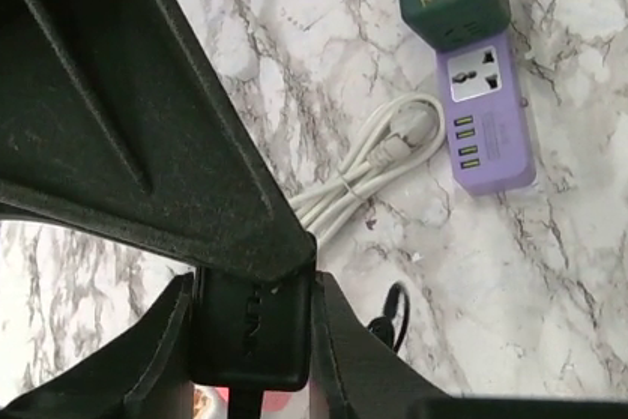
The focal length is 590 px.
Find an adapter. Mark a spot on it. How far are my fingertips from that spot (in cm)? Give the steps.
Where the fingertips would meet: at (256, 289), depth ≈ 14.9 cm
Adapter: at (490, 140), depth ≈ 39.4 cm
Forward = object depth − fingertip depth = 39.4 − 14.9 = 24.5 cm
Right of the fingertips ≈ 14.6 cm
Down from the fingertips ≈ -6.9 cm
Distance = √(forward² + right² + down²) = √(24.5² + 14.6² + (-6.9)²) = 29.3 cm
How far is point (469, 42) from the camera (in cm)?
40.9
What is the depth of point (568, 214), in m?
0.387
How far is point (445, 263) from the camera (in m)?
0.425
